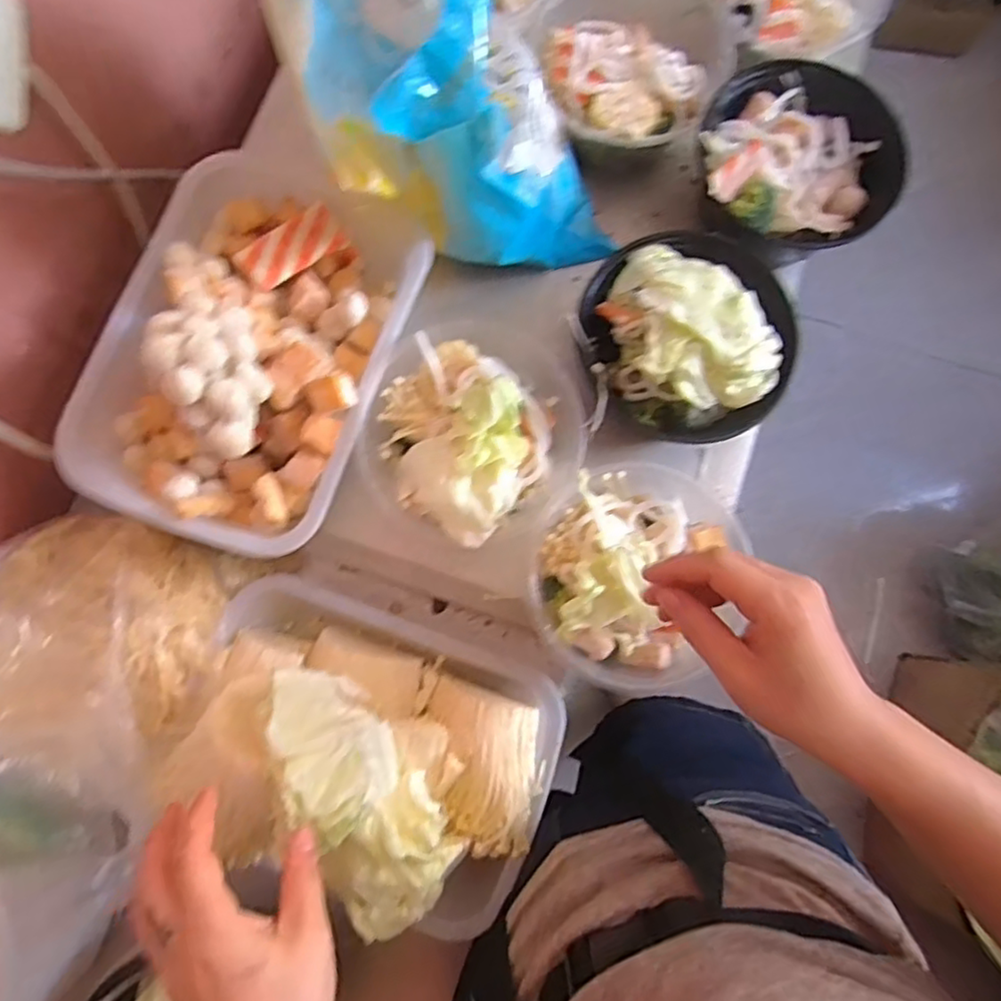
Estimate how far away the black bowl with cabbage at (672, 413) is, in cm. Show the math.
Edge pixels: (579, 345), (798, 345)
True size: about 16.9 cm
Size in the image = 798 - 579 = 219 px
Focal length: about 650 px
Distance = focal length * true size / size in the image = 650 * 16.9 / 219 = 50.2 cm
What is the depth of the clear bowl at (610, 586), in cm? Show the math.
Edge pixels: (639, 462), (639, 697)
True size: about 17.0 cm
Size in the image = 697 - 462 = 235 px
Distance = focal length * true size / size in the image = 650 * 17.0 / 235 = 47.0 cm
